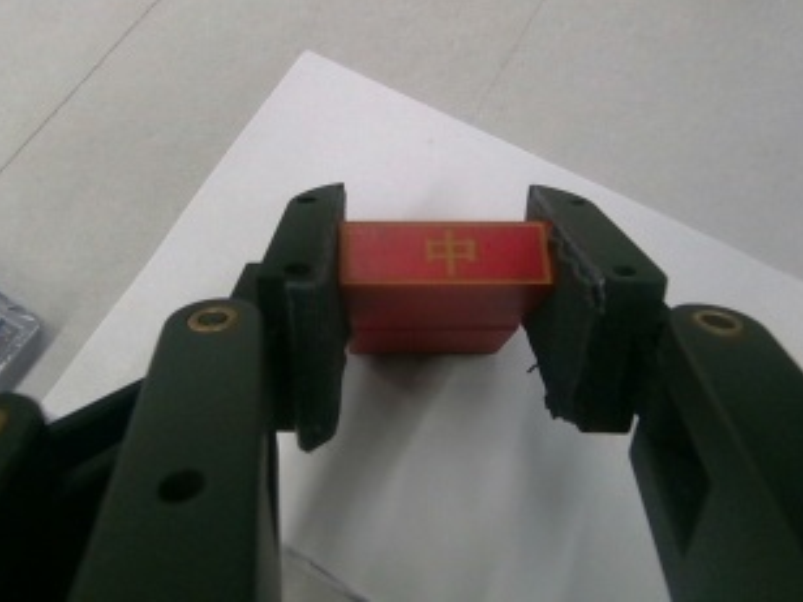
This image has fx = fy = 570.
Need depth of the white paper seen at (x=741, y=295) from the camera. 13.2 centimetres
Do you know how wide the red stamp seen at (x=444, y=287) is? 3.3 centimetres
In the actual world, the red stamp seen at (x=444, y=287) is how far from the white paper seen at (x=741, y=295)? 8.3 centimetres
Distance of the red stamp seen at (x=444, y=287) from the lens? 9.3 centimetres
